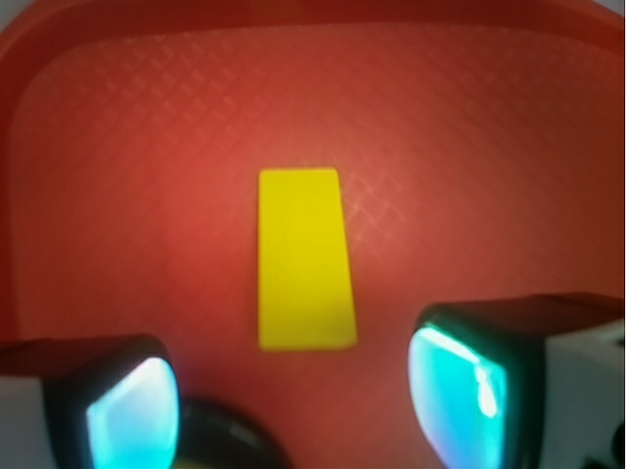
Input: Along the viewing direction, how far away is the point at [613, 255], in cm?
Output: 13.4 cm, roughly.
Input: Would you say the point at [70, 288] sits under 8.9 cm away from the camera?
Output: nope
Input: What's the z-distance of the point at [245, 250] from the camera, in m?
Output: It's roughly 0.125 m from the lens.
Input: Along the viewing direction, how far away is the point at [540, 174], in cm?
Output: 13.3 cm or so.
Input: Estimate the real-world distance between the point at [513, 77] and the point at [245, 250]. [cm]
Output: Around 13.6 cm, point to point.
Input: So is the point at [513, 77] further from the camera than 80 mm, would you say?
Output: yep
